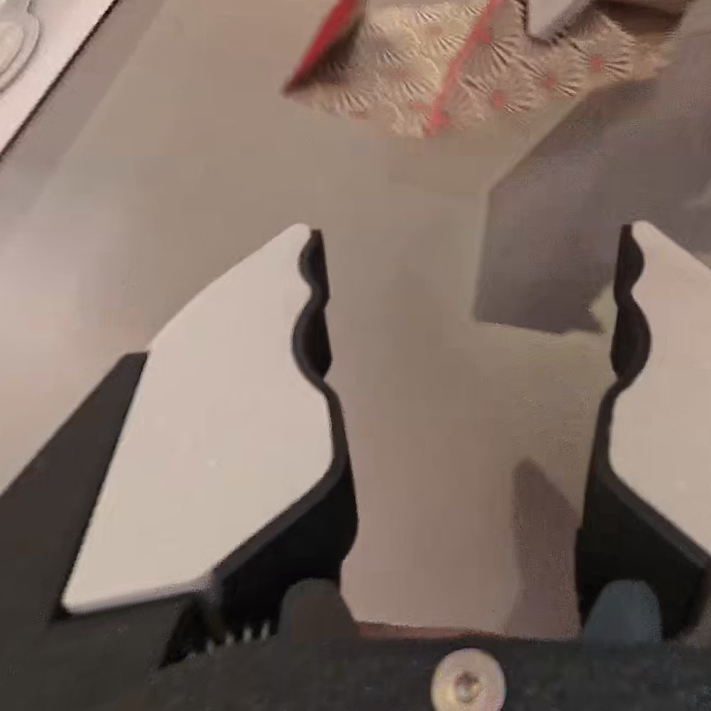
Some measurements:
Query: Camera-to-pixel (149, 94) range in mm?
Result: 387
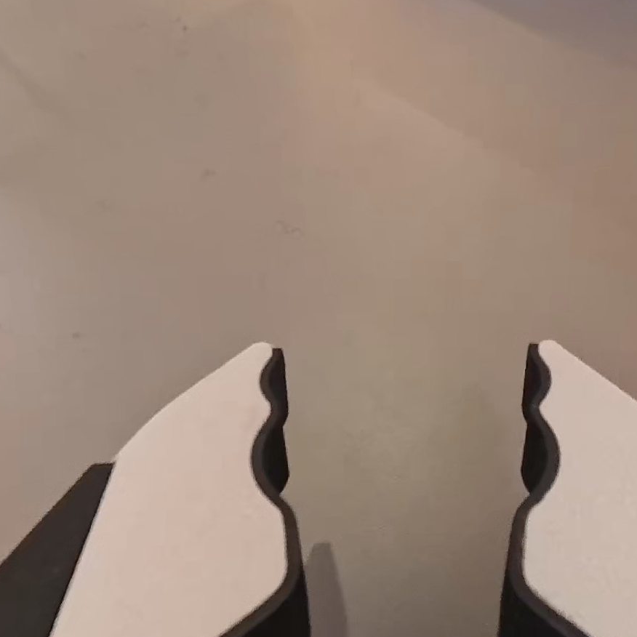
Query: Camera-to-pixel (22, 288) range in mm?
Result: 262
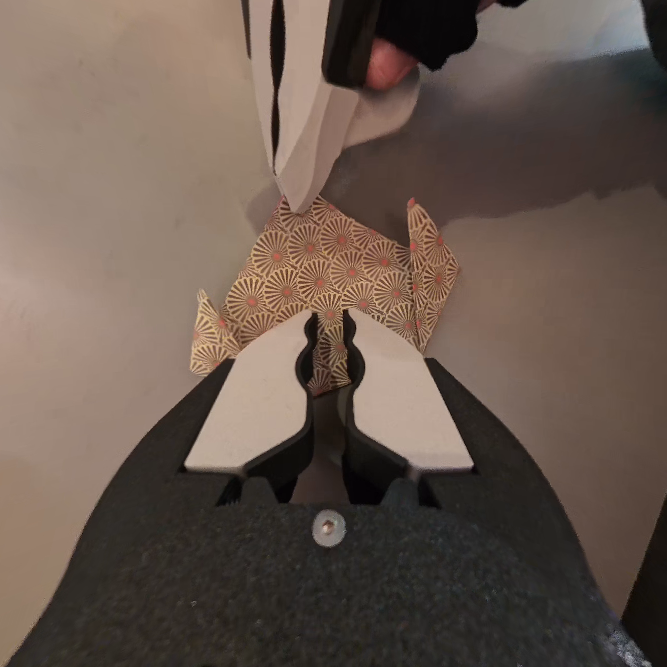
Query: Camera-to-pixel (308, 288) range in mm?
Result: 146
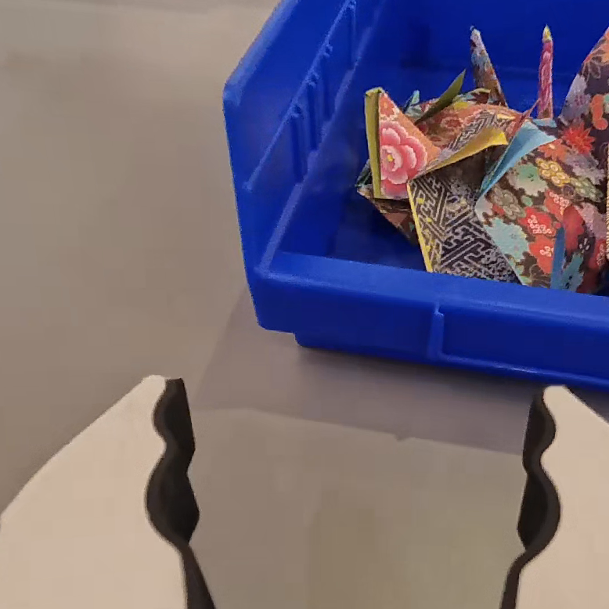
Query: Camera-to-pixel (34, 556) range in mm?
Result: 80
